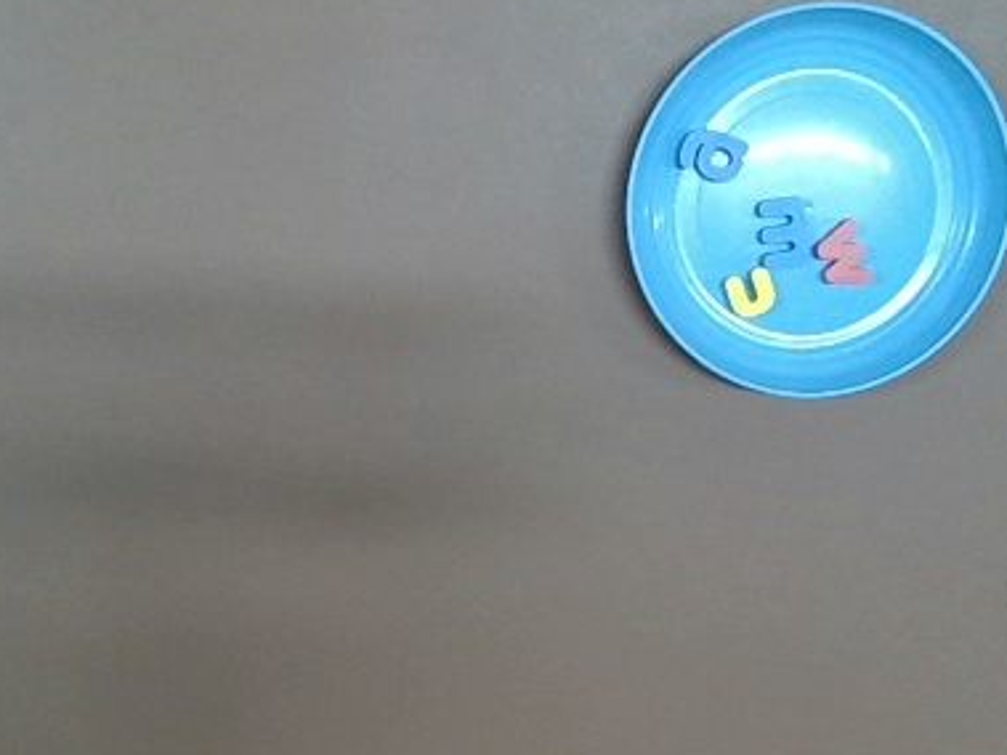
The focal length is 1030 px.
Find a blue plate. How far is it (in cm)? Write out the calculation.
Location: (822, 174)
Edges: (821, 3), (821, 394)
Size in the image = 394 − 3 = 391 px
Physical size ≈ 19.5 cm
Distance = focal length × physical size ÷ size in the image = 1030 × 19.5 ÷ 391 = 51.4 cm
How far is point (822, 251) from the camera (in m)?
0.54
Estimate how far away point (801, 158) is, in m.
0.53
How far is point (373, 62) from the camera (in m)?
0.53
